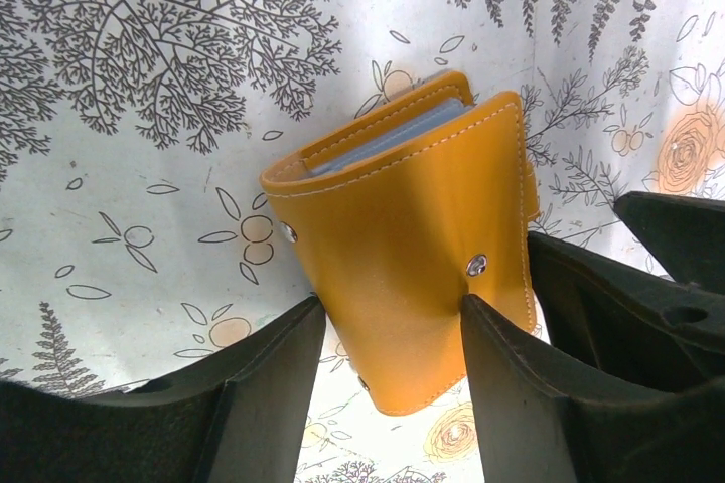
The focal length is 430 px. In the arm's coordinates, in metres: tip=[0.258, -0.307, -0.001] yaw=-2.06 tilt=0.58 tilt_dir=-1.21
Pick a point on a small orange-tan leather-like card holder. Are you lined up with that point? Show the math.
Small orange-tan leather-like card holder: pixel (402, 198)
Going straight down, the gripper lands at: (390, 300)
Error right in the image ≈ -0.004 m
Error up in the image ≈ 0.043 m
Image right, in the arm's axes = (cos(yaw), sin(yaw)) = (cos(-2.06), sin(-2.06)) = (-0.470, -0.883)
Image up, in the arm's axes = (-sin(yaw), cos(yaw)) = (0.883, -0.470)
Move = error right * image right + error up * image up = -0.004 * (-0.470, -0.883) + 0.043 * (0.883, -0.470) = (0.040, -0.017) m
Goal = tip + move = (0.258, -0.307) + (0.040, -0.017) = (0.298, -0.324) m
Length of the move = sqrt(0.040^2 + (-0.017)^2) = 0.043 m
Lined up (within 0.02 m)? 0.043 >= 0.02, so no
